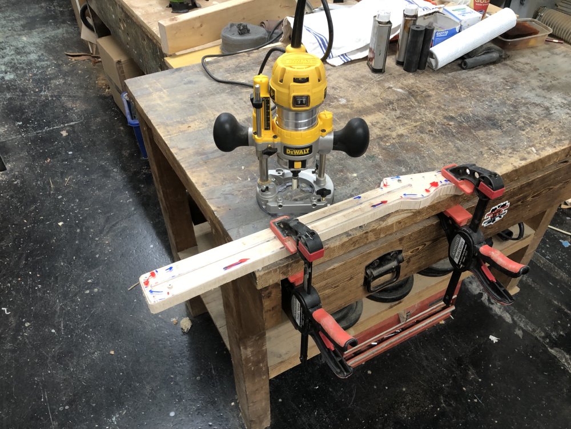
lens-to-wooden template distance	0.95 m.
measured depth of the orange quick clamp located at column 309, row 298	0.98 m.
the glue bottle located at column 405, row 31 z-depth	1.34 m.
